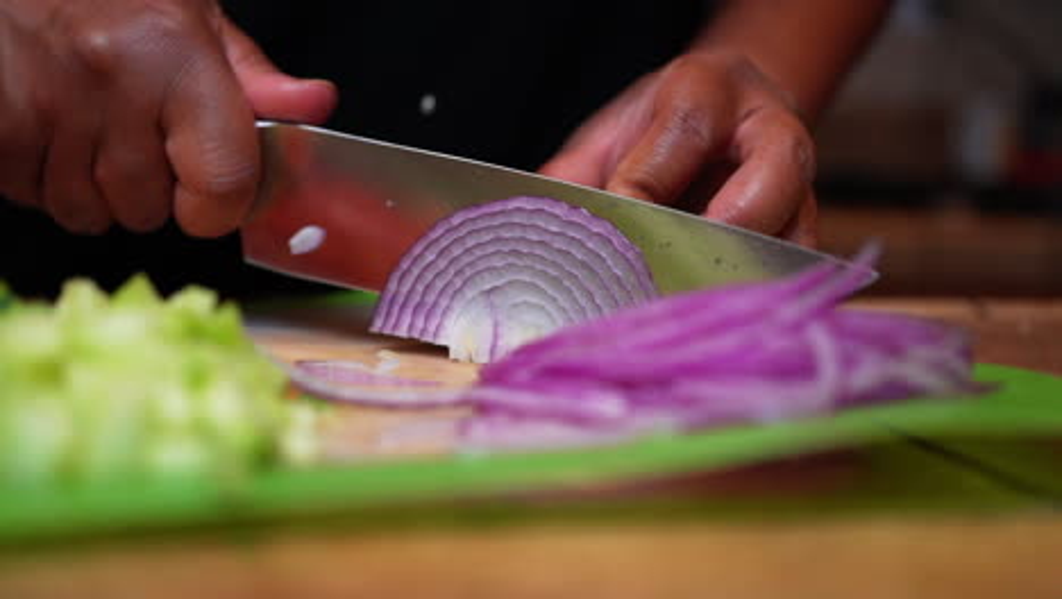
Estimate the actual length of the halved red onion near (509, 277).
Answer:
79 millimeters
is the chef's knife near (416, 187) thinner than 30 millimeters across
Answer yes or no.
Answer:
no
